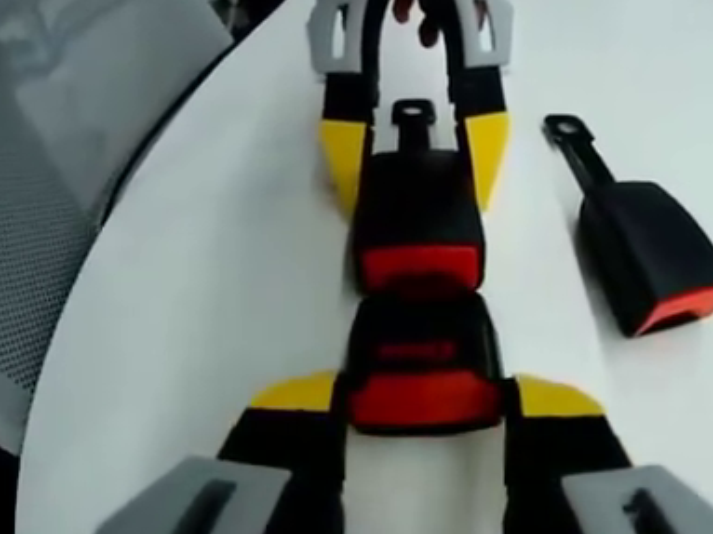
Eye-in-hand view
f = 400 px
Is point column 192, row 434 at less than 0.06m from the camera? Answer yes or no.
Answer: No
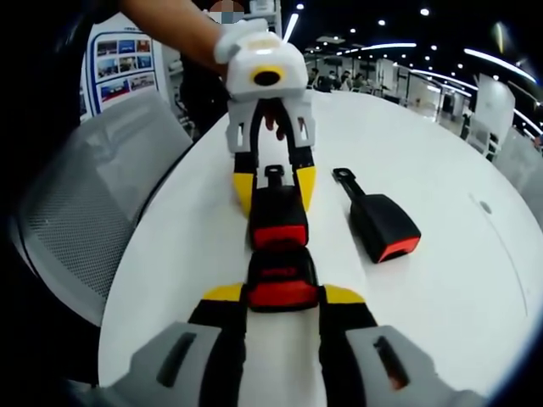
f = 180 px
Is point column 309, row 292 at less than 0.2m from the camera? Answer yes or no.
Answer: Yes
